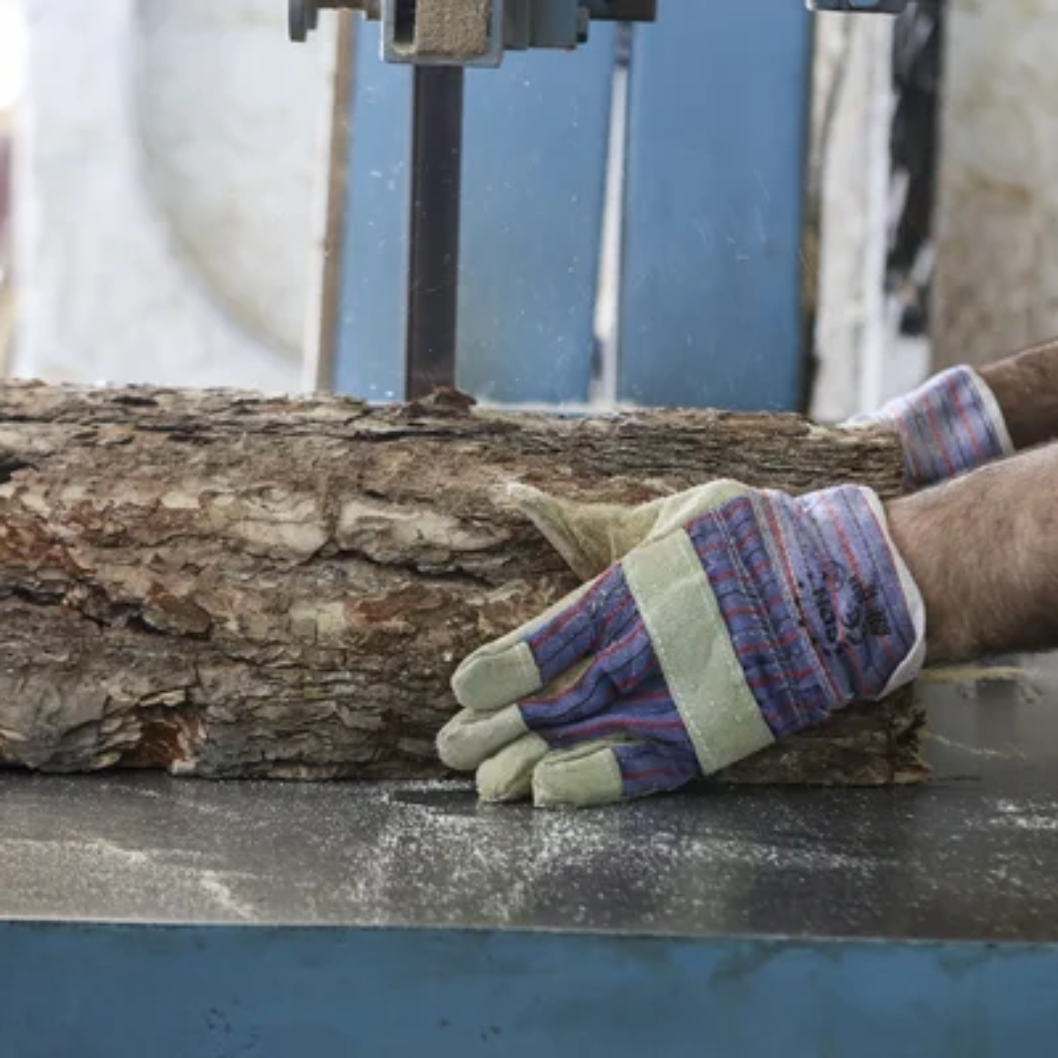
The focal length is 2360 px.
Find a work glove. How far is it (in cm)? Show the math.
Position in the image: (683, 641)
Edge pixels: (440, 747), (900, 556)
Apparent size = √((900 − 440)² + (747 − 556)²) = 498 px
Actual size ≈ 24.0 cm
Distance from the camera = focal length × actual size ÷ apparent size = 2360 × 24.0 ÷ 498 = 113.7 cm
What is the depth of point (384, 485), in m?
1.212
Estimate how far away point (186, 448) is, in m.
1.224
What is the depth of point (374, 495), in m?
1.211
